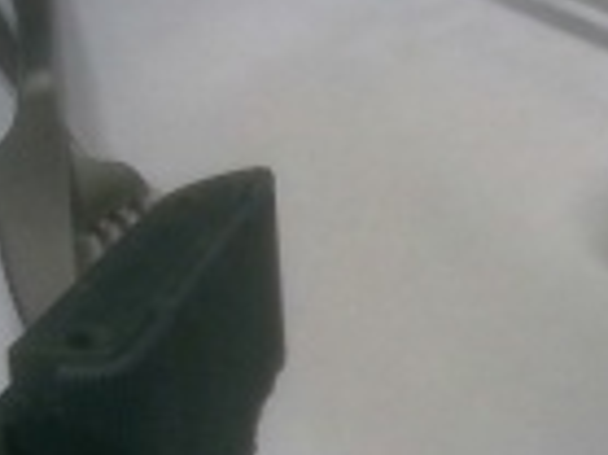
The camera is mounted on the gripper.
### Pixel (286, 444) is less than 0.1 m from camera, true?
no

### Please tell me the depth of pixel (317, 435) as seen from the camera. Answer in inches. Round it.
about 8 in

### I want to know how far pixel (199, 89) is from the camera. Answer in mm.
about 299 mm

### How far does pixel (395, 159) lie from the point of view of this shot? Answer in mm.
about 254 mm

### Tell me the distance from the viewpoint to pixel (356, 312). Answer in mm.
about 225 mm

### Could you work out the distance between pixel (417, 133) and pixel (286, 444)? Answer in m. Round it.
about 0.09 m

